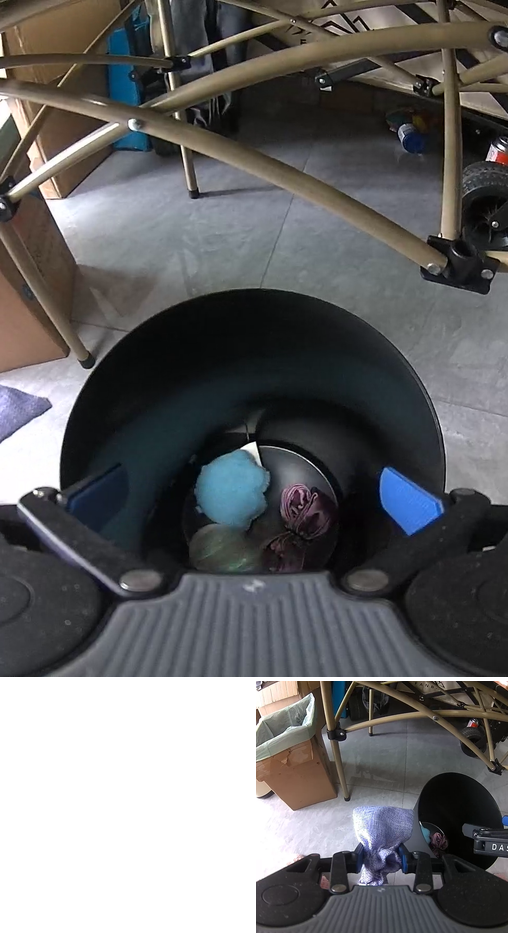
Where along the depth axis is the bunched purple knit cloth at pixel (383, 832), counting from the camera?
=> About 136 mm.
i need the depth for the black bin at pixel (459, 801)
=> About 362 mm.
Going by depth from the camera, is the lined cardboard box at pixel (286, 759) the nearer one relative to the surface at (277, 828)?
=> Yes.
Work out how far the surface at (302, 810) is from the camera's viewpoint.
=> About 532 mm.
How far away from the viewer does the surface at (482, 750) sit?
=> About 652 mm.
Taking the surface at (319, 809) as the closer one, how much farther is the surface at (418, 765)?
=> About 124 mm.
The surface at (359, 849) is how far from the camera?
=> About 117 mm.
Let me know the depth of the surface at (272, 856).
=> About 434 mm.
